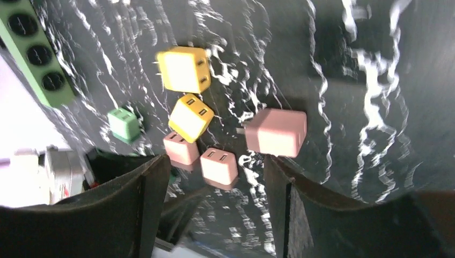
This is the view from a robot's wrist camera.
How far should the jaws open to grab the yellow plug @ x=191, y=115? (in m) 0.043 m.
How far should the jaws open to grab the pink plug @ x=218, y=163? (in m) 0.048 m.
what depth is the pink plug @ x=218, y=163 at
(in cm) 28.2 cm.
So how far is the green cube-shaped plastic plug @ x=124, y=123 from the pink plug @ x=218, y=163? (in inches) 6.5 in.
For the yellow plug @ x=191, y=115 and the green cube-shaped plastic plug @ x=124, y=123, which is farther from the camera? The green cube-shaped plastic plug.
